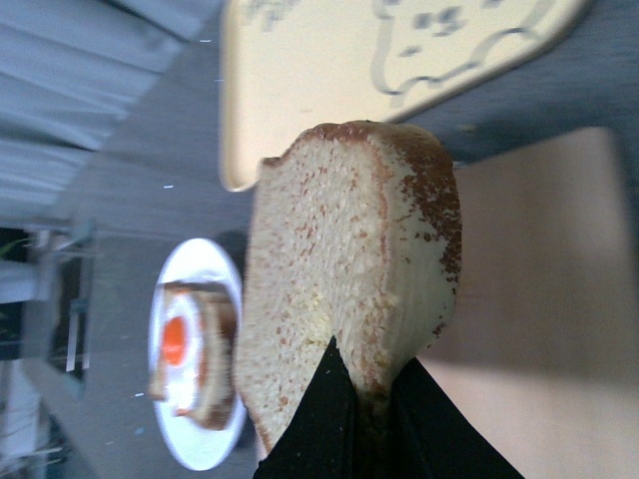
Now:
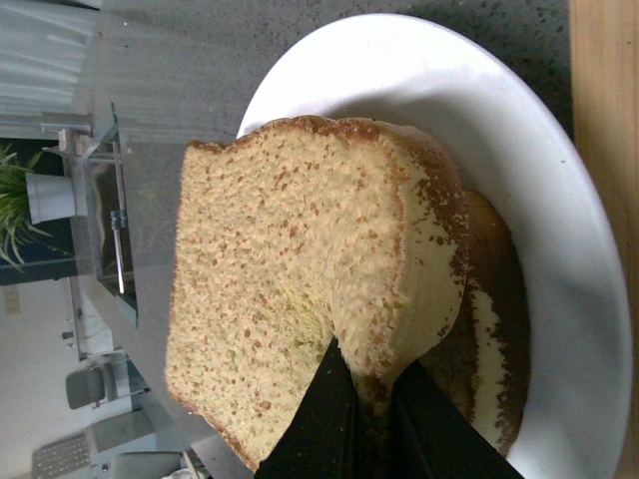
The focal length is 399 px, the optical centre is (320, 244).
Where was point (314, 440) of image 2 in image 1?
on the gripper
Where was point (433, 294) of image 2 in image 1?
moved
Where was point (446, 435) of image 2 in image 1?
on the gripper
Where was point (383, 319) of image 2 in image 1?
moved
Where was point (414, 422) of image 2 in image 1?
on the gripper
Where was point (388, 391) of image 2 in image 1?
on the gripper
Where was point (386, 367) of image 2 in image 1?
on the gripper
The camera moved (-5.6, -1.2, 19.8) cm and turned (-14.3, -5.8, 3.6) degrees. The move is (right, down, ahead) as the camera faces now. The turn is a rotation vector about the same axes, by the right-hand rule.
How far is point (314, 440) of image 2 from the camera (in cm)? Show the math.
Same point in image 1: it moves with the camera, so can't triangulate
Depth: about 6.3 cm
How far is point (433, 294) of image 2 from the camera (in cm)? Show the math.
Same point in image 1: it moved, so can't triangulate
Depth: about 7.7 cm
